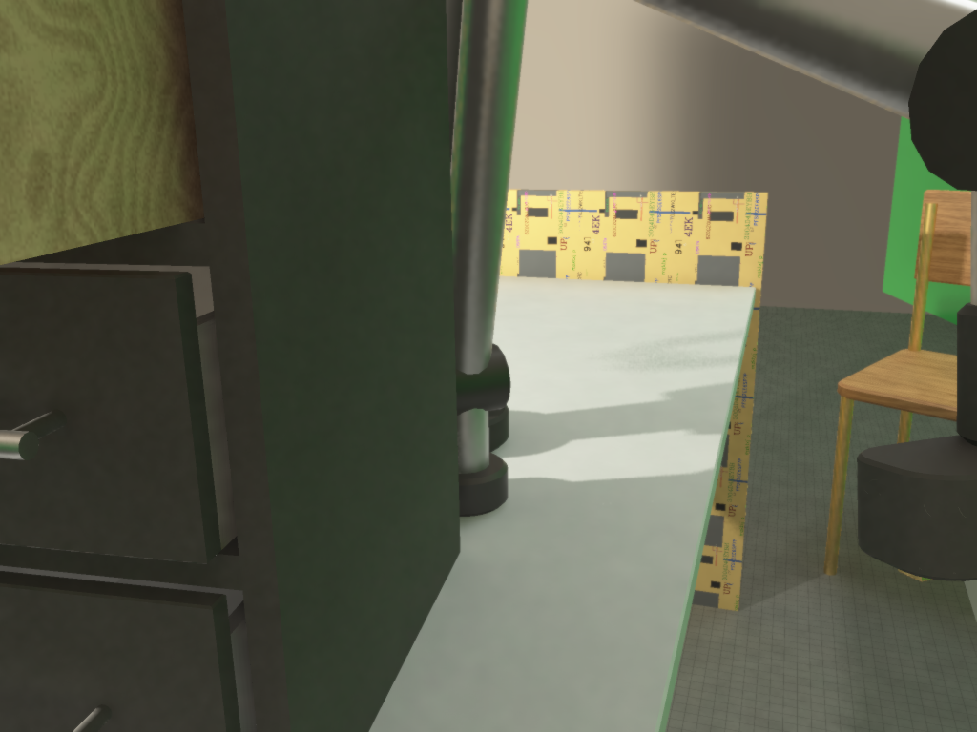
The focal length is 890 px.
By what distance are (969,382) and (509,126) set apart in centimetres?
41.9

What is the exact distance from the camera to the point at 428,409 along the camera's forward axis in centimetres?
60.3

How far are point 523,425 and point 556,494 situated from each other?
187 millimetres

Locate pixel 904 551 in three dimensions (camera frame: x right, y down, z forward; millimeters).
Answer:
(140, 62, 300)

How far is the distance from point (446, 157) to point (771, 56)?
268 mm

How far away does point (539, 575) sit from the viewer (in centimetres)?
67.6

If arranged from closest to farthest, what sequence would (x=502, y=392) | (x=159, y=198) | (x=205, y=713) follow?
(x=159, y=198)
(x=205, y=713)
(x=502, y=392)

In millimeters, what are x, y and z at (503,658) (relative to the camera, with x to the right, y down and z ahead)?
(10, 188, 575)

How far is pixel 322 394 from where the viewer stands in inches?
16.55

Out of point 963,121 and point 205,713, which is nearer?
point 963,121

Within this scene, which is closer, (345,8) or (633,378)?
(345,8)

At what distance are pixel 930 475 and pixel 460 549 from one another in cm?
46.7

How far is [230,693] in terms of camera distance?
15.59 inches

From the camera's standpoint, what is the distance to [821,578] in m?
2.056

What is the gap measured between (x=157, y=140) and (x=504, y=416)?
0.632 meters

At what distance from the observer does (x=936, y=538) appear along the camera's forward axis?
0.954 feet

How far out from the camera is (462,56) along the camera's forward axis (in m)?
0.641

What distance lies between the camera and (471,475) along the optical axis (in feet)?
2.540

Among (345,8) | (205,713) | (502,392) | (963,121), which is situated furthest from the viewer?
(502,392)

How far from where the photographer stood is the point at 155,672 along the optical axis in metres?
0.393

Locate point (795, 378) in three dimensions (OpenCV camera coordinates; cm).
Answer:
(122.0, 5.1, 355.3)

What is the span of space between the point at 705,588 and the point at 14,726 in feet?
5.565

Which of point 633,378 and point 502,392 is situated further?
point 633,378
